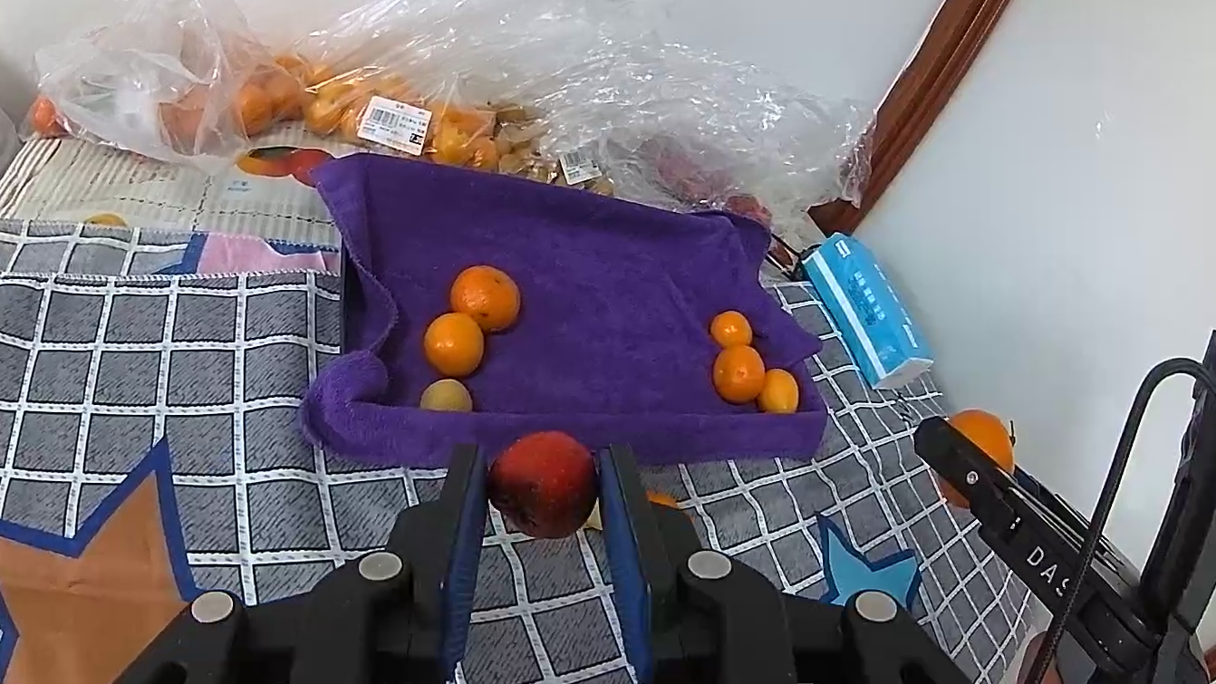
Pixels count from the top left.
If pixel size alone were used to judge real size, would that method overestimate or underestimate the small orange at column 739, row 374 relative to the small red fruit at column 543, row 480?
underestimate
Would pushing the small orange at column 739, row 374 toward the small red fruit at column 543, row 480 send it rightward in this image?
no
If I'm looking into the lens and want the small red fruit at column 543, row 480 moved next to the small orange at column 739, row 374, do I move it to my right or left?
left
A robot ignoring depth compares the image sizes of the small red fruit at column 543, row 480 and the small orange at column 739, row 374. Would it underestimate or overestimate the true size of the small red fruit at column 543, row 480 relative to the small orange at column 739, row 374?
overestimate
